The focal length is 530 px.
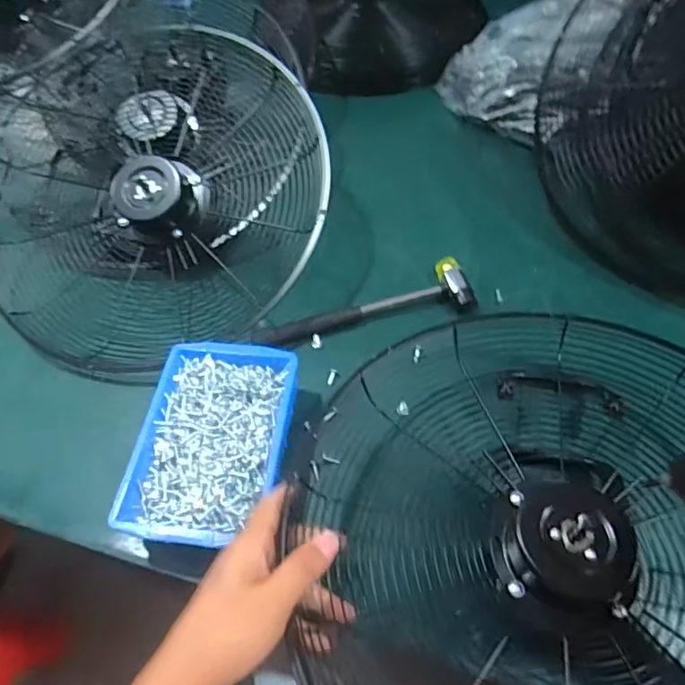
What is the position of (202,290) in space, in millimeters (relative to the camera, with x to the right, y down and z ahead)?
(-176, -64, 659)

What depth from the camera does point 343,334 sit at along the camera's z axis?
629 mm

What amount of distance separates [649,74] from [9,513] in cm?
94.4

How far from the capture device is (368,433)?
544mm

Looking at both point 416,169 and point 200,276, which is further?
point 416,169

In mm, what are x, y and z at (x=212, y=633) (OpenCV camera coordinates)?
(-80, 178, 322)

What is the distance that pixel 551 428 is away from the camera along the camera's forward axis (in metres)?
0.529

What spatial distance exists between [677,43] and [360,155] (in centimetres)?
44.0

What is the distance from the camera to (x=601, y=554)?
38.6 cm

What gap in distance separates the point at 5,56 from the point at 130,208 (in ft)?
1.354

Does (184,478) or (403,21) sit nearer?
(184,478)

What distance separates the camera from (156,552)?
1.576 ft

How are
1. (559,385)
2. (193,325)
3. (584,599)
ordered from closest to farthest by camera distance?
1. (584,599)
2. (559,385)
3. (193,325)

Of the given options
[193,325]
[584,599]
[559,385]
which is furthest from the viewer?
[193,325]

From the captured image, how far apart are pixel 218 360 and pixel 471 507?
29.0cm

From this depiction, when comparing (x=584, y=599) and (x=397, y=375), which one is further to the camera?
(x=397, y=375)

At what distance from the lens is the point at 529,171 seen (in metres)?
0.790

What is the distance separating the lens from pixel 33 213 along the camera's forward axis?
0.712 m

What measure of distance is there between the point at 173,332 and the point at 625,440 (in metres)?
0.501

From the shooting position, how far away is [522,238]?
71.1 centimetres

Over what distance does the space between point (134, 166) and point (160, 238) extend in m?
0.089

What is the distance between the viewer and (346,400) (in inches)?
22.47

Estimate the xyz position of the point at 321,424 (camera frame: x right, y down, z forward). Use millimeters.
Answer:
(-22, 87, 557)
